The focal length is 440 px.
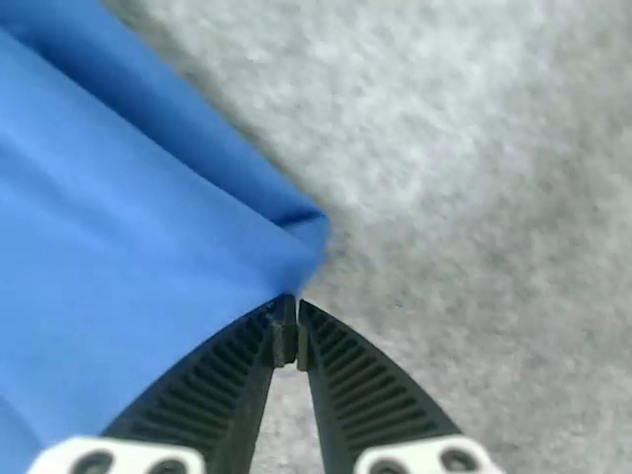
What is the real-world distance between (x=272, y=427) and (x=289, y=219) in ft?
0.25

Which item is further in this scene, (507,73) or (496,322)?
(496,322)

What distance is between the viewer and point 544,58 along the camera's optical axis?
0.12 m

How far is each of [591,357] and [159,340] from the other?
14.2 centimetres

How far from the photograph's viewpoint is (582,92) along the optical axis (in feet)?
0.41

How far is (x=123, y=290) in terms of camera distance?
0.419 ft

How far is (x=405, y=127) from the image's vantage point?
0.12 metres

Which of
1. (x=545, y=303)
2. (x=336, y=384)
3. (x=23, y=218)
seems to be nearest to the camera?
(x=336, y=384)

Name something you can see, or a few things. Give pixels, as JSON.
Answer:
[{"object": "blue shirt", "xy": [119, 227]}]

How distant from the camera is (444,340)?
0.483 feet

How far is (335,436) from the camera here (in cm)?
8.3

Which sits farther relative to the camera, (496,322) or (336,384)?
(496,322)

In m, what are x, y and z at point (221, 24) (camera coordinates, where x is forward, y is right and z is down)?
(0.112, -0.026, -0.054)

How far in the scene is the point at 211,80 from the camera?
11.7 cm

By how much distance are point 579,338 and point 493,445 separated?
0.05 meters

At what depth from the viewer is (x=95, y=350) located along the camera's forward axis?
0.14 metres

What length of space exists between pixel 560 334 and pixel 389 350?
0.188 feet

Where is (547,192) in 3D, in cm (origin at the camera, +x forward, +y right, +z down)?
(13.3, 6.6, -1.3)
